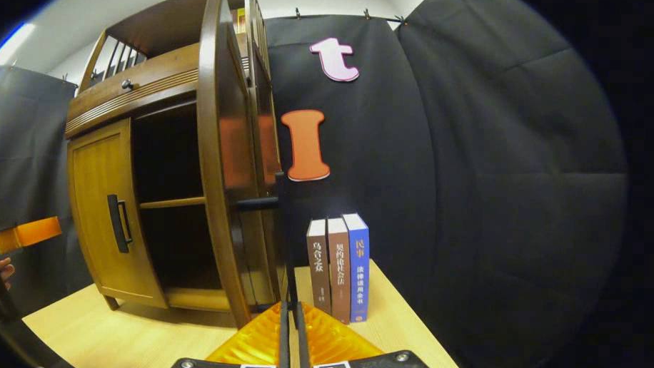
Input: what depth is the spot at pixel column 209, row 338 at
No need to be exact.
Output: 38 cm
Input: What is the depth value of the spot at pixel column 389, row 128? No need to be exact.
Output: 97 cm
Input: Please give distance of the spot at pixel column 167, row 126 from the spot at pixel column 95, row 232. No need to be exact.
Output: 39 cm
